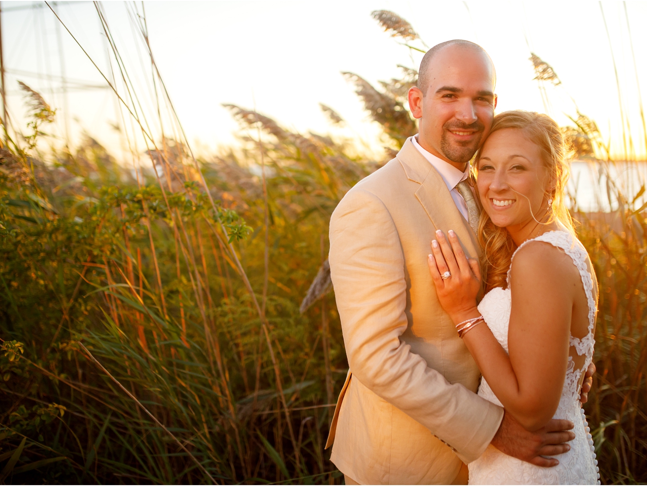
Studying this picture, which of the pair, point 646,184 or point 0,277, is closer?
point 0,277

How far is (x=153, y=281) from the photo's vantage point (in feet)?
9.78

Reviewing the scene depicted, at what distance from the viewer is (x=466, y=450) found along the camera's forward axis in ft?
4.98

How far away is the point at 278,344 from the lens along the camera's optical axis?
2720 mm

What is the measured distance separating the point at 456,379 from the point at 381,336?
15.7 inches

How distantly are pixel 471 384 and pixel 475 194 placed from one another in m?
0.81

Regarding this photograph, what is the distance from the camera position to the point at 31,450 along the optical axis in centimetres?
237

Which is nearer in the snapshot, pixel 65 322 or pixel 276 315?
pixel 65 322

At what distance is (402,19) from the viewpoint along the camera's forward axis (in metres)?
2.45

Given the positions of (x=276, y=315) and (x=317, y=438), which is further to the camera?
(x=276, y=315)

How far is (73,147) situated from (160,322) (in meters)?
2.61

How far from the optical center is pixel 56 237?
8.08 feet

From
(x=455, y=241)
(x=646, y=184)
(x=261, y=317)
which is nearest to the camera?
(x=455, y=241)

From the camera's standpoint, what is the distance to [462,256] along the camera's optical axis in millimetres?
1600

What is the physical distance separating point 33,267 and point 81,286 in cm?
27

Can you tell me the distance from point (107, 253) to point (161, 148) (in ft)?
2.25

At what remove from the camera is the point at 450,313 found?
161 cm

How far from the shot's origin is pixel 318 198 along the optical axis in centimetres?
338

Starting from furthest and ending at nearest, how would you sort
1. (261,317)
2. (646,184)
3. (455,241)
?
(646,184), (261,317), (455,241)

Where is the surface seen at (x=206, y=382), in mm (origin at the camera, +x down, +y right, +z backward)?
(868, -729, -2677)

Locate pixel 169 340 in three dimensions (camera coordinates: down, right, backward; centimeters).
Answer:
(57, -91, -253)

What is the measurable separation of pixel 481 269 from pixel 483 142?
0.53 meters

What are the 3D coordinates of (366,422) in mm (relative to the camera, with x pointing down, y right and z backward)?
(724, 175, -1730)
